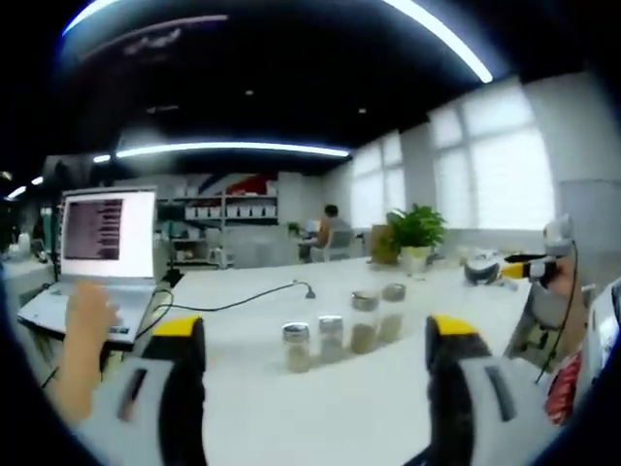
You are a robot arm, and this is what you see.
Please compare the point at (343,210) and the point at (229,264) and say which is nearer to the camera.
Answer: The point at (229,264)
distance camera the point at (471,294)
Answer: 0.54m
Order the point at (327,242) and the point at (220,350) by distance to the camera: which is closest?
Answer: The point at (220,350)
